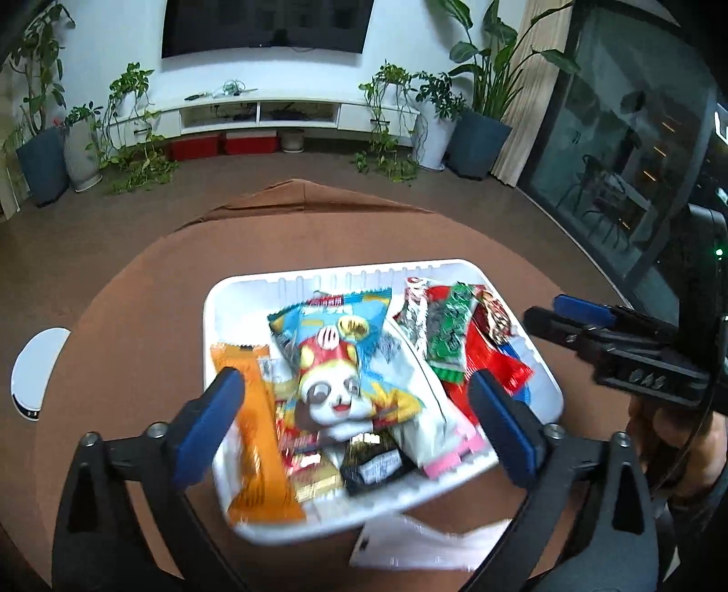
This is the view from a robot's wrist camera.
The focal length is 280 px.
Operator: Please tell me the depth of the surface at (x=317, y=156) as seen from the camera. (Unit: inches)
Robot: 69.4
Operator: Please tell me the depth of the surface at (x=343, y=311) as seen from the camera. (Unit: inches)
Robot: 7.5
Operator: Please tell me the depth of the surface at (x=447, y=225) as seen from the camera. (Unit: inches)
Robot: 16.4
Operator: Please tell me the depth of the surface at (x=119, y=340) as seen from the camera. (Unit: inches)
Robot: 7.4
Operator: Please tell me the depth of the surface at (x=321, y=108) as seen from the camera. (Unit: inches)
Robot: 64.0
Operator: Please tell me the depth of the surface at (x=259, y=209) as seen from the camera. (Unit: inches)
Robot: 13.4
